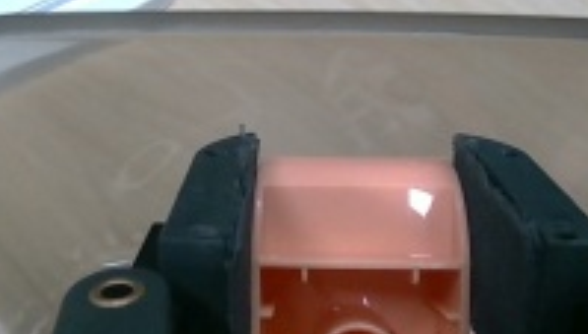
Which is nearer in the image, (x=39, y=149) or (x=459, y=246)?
(x=459, y=246)

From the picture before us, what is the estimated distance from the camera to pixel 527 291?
0.242ft

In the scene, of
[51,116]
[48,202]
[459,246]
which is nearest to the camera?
[459,246]

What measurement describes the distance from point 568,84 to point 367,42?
66mm

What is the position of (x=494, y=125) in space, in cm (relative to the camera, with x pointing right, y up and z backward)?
(6.8, 1.4, -21.7)

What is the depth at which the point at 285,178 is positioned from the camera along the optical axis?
93 mm

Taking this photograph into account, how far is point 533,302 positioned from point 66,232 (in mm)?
217

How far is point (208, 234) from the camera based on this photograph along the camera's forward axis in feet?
0.237

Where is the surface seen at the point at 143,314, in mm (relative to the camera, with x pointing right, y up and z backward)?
(-15, -15, -65)

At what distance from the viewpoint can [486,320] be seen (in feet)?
0.279

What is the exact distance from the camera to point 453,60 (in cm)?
19.2

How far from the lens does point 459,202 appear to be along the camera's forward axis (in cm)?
9.1

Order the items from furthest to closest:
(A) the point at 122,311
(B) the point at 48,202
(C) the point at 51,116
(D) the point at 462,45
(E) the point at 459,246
(B) the point at 48,202 > (C) the point at 51,116 > (D) the point at 462,45 > (E) the point at 459,246 > (A) the point at 122,311

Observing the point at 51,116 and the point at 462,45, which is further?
the point at 51,116

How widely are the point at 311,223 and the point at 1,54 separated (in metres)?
0.138

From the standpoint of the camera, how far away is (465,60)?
0.192 metres

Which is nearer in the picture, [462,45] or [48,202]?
[462,45]

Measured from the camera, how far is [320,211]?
0.297 feet

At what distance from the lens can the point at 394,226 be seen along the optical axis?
90mm

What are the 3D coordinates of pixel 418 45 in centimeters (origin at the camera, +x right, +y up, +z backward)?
(3.7, 3.6, -18.8)

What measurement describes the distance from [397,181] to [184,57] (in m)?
0.119

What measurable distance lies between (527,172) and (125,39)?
136 mm

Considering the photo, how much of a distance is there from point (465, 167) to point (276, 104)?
12.5 cm
